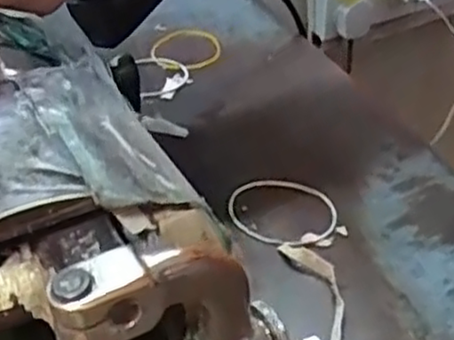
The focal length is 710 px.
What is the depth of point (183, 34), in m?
0.537
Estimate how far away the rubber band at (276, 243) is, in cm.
38.1
